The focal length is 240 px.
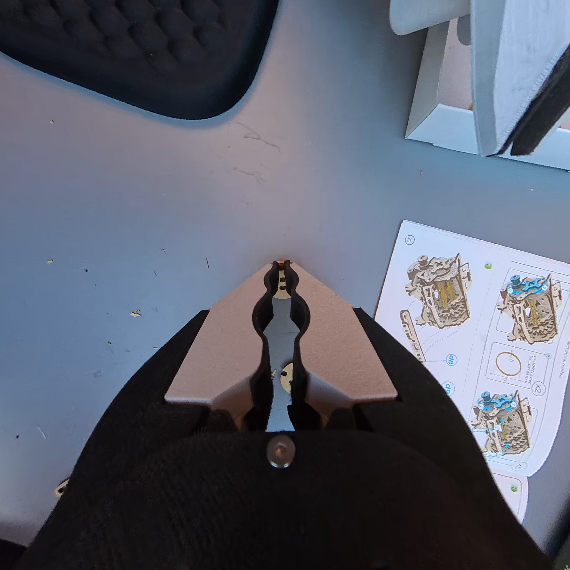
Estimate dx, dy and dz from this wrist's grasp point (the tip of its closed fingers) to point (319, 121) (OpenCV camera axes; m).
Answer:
(0.024, -0.092, 0.001)

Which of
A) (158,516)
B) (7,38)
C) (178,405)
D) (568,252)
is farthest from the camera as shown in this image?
(568,252)

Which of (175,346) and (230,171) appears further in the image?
(230,171)

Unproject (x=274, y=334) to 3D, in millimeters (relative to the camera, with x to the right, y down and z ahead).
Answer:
(-7, 35, 167)

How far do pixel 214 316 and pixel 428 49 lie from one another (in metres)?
0.193

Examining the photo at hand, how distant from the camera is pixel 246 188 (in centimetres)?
15.8

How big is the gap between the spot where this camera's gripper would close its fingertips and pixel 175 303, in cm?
7.9

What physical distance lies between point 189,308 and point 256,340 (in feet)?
0.329

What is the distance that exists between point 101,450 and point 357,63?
0.220 meters

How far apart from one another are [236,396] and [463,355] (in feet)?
0.561

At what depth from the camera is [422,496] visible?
0.144 ft

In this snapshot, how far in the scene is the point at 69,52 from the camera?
13.2 cm

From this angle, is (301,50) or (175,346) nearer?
(175,346)

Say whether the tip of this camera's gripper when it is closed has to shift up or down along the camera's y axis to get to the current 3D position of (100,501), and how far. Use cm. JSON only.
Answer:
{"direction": "down", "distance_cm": 5.3}

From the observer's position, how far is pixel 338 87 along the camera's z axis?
0.152 metres

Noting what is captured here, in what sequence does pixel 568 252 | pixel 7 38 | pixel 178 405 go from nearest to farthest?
pixel 178 405
pixel 7 38
pixel 568 252

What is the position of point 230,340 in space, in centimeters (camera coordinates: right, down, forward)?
(-1.9, 1.9, 8.2)

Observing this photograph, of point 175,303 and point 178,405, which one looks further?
point 175,303

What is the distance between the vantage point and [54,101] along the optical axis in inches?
5.96

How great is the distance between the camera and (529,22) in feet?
0.193

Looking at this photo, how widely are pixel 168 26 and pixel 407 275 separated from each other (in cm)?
20.3

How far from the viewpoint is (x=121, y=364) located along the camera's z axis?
16.8 centimetres

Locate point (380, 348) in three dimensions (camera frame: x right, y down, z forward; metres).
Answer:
(0.031, 0.021, 0.079)

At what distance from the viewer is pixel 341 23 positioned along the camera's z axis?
149 millimetres

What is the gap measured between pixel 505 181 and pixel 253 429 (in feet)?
0.789

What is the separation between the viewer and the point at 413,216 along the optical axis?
160mm

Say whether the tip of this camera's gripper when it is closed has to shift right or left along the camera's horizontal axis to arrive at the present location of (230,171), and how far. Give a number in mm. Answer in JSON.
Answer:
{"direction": "left", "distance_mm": 34}
